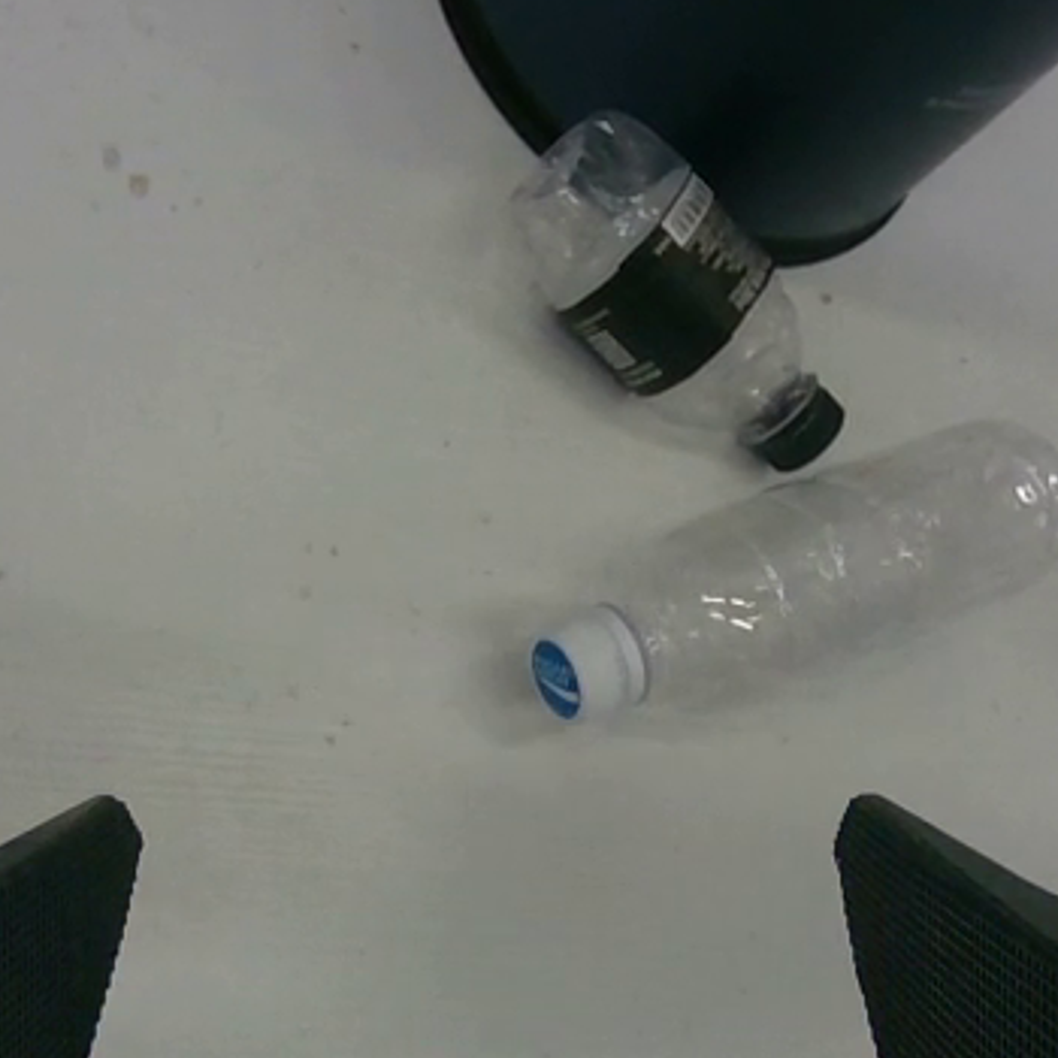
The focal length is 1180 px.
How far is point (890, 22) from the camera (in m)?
0.337
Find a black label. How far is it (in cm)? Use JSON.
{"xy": [675, 300], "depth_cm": 36.6}
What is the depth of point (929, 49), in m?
0.346
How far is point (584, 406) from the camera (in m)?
0.407
